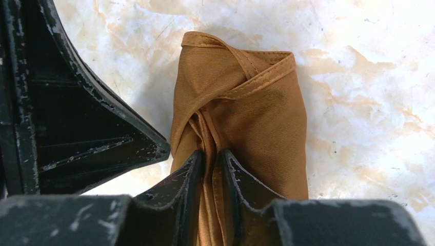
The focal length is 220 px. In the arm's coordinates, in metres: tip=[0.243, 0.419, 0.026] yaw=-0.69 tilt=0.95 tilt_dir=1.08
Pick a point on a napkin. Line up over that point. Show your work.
Napkin: pixel (256, 118)
Where the gripper would land: (211, 155)
Gap right in the picture ~ 0.031 m
Gap up in the picture ~ 0.023 m
Picture right, in the arm's axes = (cos(yaw), sin(yaw)) = (cos(-0.69), sin(-0.69)) = (0.771, -0.637)
Picture up, in the arm's axes = (-sin(yaw), cos(yaw)) = (0.637, 0.771)
Move = gap right * picture right + gap up * picture up = 0.031 * (0.771, -0.637) + 0.023 * (0.637, 0.771) = (0.039, -0.002) m
New position = tip + move = (0.243, 0.419) + (0.039, -0.002) = (0.282, 0.417) m
Length of the move = sqrt(0.039**2 + (-0.002)**2) = 0.039 m
Lined up before moving (within 0.02 m)? 0.039 >= 0.02, so no
